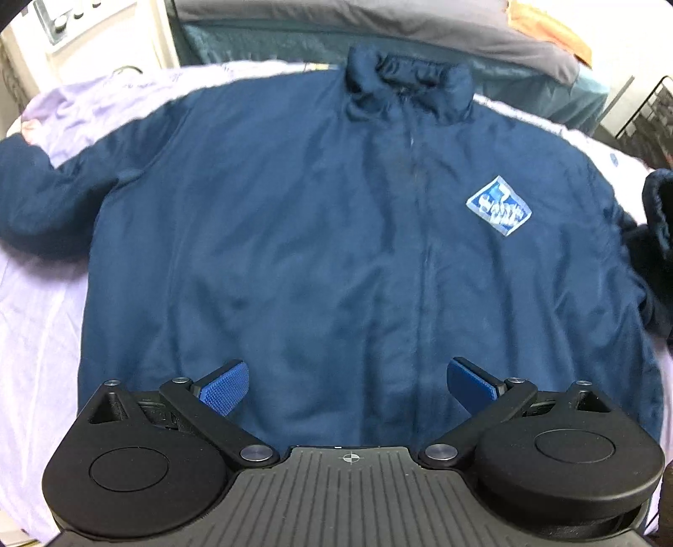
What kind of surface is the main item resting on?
It's laid out on a pale lilac and white cloth with some faint patterning.
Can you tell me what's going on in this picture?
A navy zip-up jacket with a diamond-shaped badge on its chest is spread out flat in front of a black gripper with blue pads on its fingers.
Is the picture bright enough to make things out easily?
Yes, it's brightly lit, with some pale areas near the edges looking washed out.
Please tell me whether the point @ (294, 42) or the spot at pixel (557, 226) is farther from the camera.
the point @ (294, 42)
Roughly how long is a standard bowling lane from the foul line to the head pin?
About 18 metres (60 feet)
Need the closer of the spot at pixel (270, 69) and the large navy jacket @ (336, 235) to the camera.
the large navy jacket @ (336, 235)
